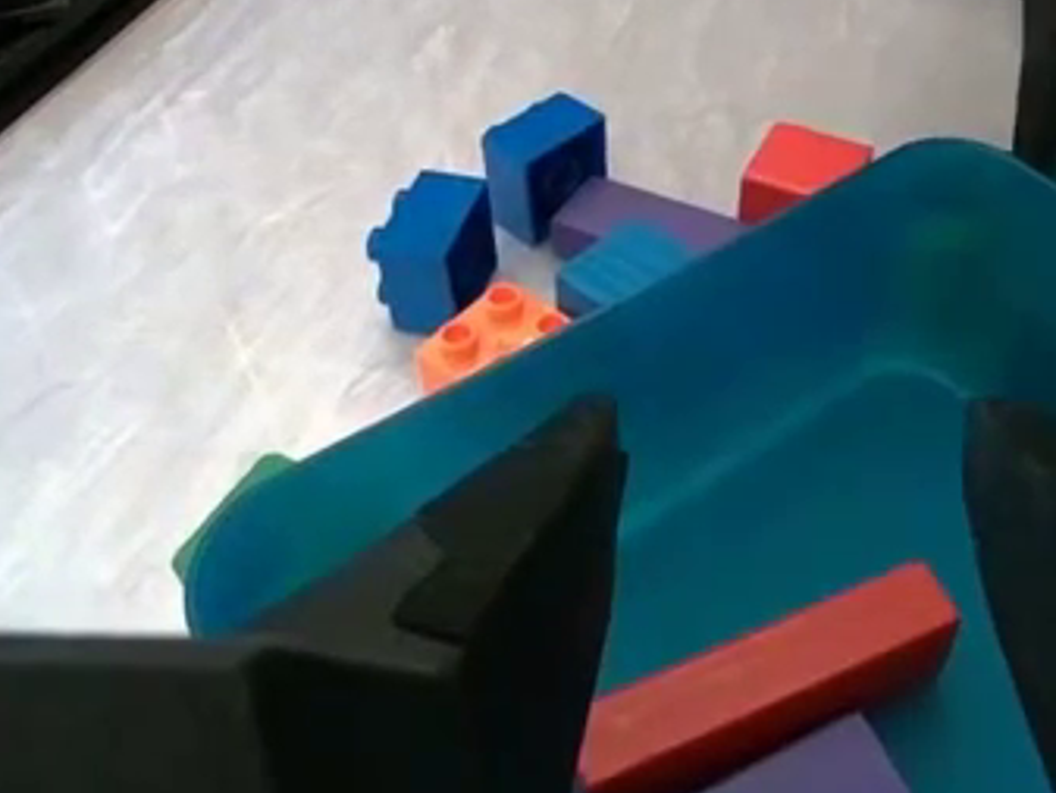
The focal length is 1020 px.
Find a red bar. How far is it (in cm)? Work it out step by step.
Pixel: (706, 716)
Opposite edges: (743, 641), (787, 742)
Span in pixels = √((787 − 743)² + (742 − 641)²) = 110 px
True span ≈ 2.0 cm
Depth = focal length × true span ÷ span in pixels = 1020 × 2.0 ÷ 110 = 18.5 cm
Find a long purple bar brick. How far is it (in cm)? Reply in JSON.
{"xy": [825, 782], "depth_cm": 17.8}
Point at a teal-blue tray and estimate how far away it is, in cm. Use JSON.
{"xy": [944, 289], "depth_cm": 25.3}
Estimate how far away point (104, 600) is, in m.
0.22
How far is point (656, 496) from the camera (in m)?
0.24
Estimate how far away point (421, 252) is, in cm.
25.7
